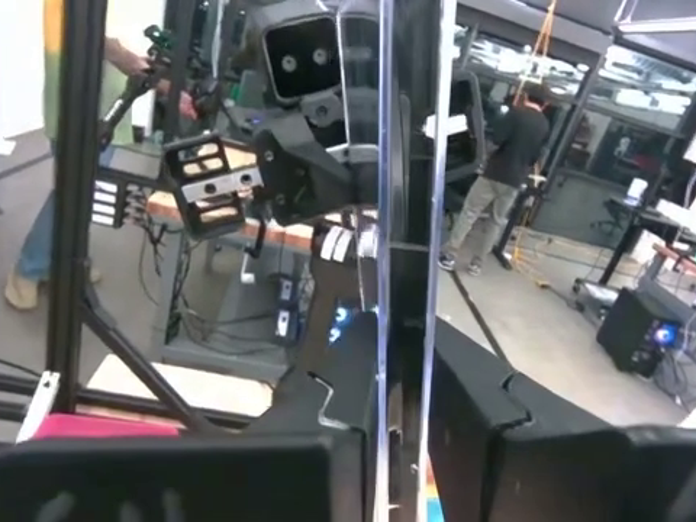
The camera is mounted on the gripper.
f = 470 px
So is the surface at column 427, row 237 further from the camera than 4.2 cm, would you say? Yes.
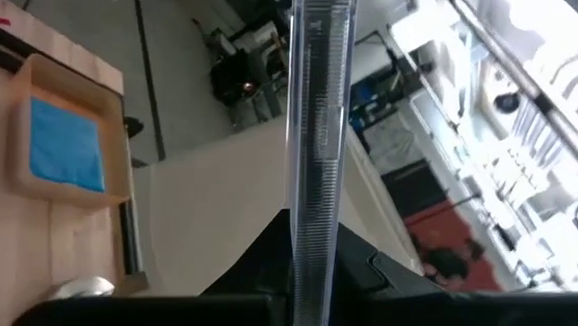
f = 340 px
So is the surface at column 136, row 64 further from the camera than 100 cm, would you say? Yes.
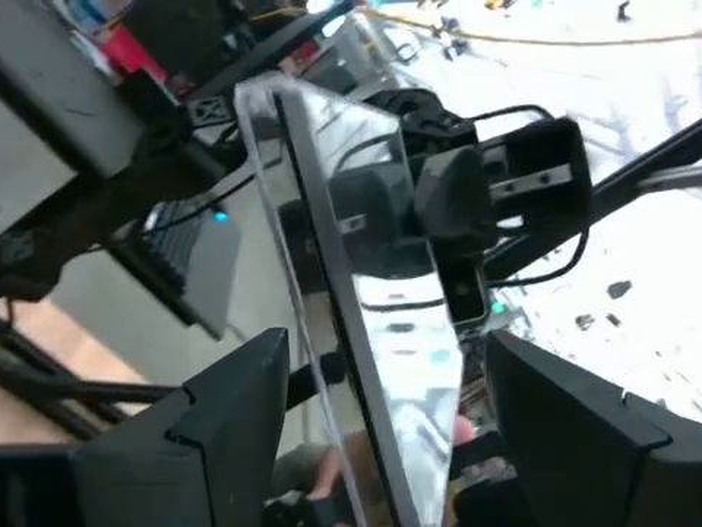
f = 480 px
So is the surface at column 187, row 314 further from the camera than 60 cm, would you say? Yes.
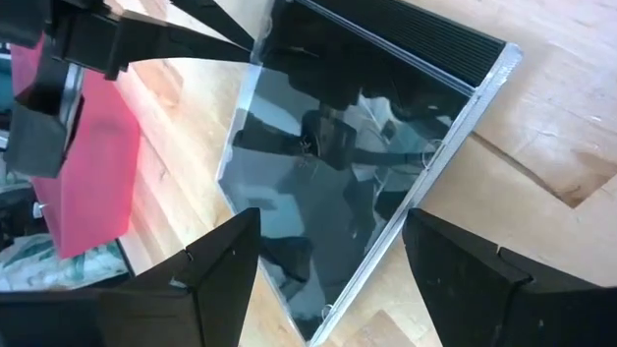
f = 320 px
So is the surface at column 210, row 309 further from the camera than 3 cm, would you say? Yes.
